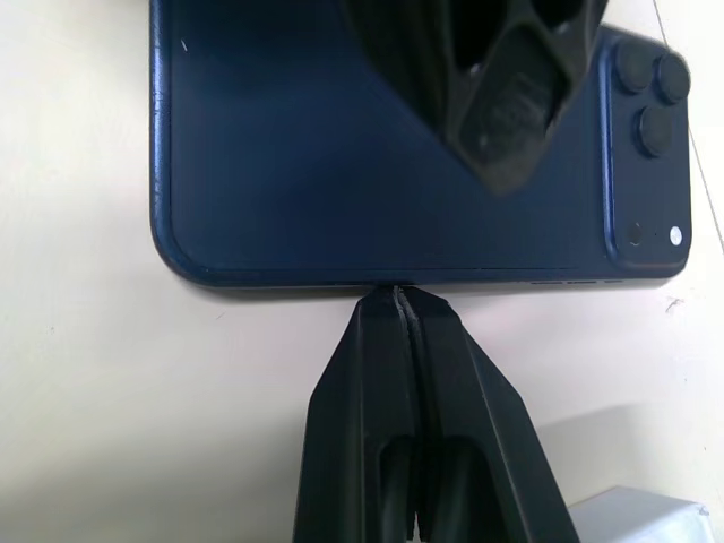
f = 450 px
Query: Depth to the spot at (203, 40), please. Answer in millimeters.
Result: 87
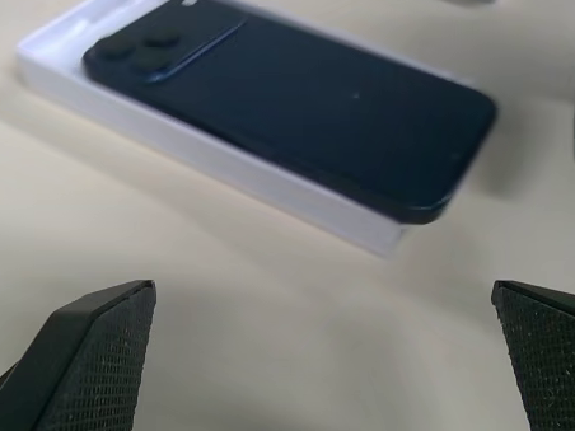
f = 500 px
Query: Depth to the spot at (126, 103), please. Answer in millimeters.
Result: 190
